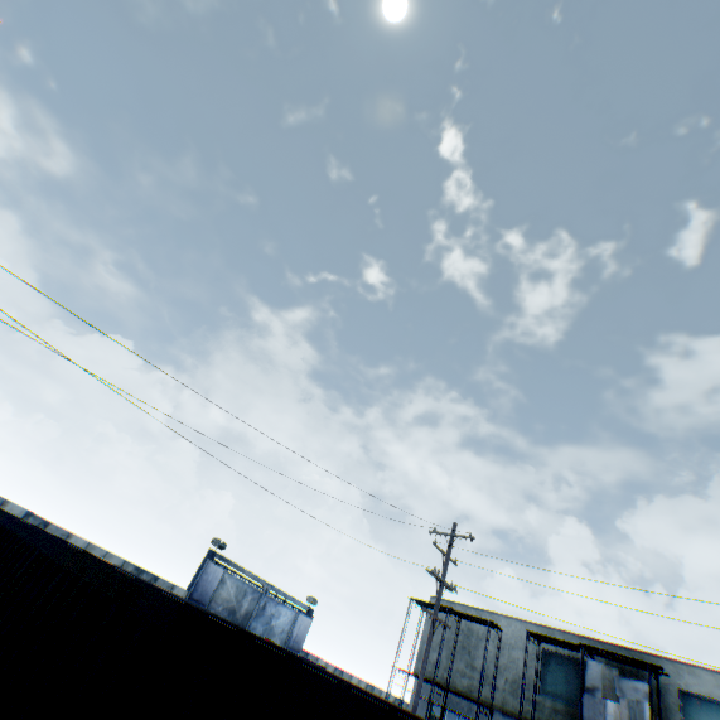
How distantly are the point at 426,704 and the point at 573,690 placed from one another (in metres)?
9.64

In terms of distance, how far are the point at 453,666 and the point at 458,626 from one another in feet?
7.90

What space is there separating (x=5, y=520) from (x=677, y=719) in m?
30.4

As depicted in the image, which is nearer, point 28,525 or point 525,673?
point 28,525

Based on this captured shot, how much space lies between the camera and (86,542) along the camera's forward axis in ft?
77.4

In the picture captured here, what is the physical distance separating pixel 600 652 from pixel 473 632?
28.4ft

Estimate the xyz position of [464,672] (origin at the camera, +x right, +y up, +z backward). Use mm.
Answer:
(7022, -20768, -27883)

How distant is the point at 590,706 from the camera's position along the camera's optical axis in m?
21.3

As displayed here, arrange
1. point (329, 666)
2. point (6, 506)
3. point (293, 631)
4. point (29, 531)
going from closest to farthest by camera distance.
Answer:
point (29, 531) < point (6, 506) < point (293, 631) < point (329, 666)

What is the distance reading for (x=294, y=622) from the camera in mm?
33023

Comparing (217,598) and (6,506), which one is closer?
(6,506)

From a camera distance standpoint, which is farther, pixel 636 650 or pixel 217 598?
pixel 217 598

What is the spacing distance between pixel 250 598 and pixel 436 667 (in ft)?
46.3

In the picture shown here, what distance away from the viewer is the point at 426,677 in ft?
87.5

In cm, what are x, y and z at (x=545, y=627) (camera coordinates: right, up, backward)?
(1206, -1718, -2687)

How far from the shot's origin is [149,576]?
25.8 meters

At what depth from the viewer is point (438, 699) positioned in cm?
2794

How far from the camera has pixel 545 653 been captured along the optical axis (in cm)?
2617

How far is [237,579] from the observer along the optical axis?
30.0 metres

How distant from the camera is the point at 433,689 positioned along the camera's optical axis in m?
28.5

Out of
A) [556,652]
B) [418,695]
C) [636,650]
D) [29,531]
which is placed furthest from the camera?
[556,652]

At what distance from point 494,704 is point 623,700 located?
824 cm

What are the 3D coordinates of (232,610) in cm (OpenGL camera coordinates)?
(-902, -1754, -2938)
